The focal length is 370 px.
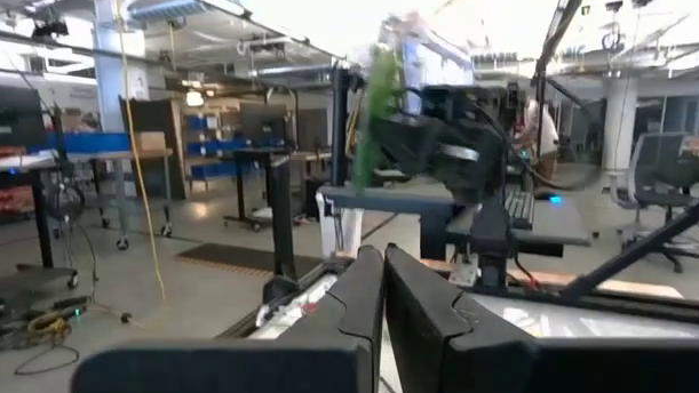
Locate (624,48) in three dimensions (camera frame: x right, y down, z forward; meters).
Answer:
(3.351, -1.809, 4.475)

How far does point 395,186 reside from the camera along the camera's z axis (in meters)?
1.222

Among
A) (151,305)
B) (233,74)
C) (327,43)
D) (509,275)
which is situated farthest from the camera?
(233,74)

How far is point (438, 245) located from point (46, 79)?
5935 millimetres

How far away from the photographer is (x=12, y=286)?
2.549 m

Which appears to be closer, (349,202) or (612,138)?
(349,202)

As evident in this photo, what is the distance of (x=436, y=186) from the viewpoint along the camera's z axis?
1227 mm

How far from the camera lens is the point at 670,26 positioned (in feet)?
13.976

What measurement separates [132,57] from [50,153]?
312.5cm

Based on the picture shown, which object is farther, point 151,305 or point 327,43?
point 327,43

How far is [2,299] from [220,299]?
137.3 cm

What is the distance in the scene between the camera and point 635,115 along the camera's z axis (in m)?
4.514

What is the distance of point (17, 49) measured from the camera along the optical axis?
179.25 inches

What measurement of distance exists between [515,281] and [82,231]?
175.07 inches

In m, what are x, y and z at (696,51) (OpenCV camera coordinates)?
(4.019, -1.678, 4.262)

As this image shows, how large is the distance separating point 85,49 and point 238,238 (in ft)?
11.217

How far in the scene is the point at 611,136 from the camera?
4628mm

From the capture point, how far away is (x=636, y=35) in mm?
4402

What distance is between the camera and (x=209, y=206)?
530.9cm

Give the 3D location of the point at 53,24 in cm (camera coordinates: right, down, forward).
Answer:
(-367.1, -213.2, 454.7)

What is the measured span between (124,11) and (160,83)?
1.095 meters

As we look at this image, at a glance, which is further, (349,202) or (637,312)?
(349,202)

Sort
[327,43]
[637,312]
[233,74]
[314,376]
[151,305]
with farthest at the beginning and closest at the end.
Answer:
[233,74] > [327,43] > [151,305] > [637,312] > [314,376]
